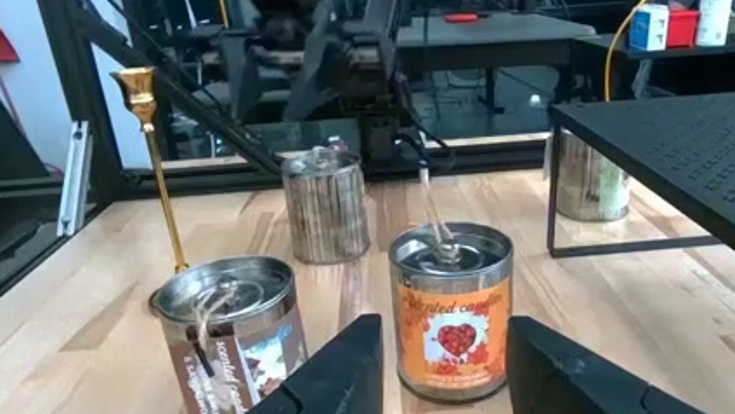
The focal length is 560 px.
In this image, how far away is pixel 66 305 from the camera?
52.0 centimetres

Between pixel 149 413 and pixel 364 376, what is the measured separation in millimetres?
336

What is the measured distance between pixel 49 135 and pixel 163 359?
355.0 centimetres

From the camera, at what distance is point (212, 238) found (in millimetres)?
639

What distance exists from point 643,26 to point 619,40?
5.44 inches

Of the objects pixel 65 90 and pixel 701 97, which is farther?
pixel 65 90

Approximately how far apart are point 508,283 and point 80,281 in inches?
17.20

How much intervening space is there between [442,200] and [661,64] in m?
2.297

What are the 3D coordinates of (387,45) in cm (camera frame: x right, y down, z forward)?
(1.9, -14.1, 50.6)

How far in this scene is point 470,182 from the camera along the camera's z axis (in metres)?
0.727

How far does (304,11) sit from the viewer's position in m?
0.496

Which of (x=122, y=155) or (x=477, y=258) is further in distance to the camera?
(x=122, y=155)

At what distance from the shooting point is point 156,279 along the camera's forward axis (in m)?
0.553

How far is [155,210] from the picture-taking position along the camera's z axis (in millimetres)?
753

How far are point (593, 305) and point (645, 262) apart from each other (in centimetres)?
9.7

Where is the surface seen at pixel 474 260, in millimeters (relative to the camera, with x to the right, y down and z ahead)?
(65, 33, 337)

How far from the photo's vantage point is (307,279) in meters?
0.517

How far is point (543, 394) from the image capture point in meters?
0.082

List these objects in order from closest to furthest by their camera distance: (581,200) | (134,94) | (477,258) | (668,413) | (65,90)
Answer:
(668,413) → (477,258) → (134,94) → (581,200) → (65,90)

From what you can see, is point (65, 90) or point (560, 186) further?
point (65, 90)

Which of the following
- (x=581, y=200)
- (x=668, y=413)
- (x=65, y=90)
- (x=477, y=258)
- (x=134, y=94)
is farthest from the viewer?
(x=65, y=90)

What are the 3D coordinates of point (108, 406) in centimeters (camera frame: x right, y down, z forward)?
(-17.2, 13.3, 37.6)

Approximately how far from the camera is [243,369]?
29.0 cm
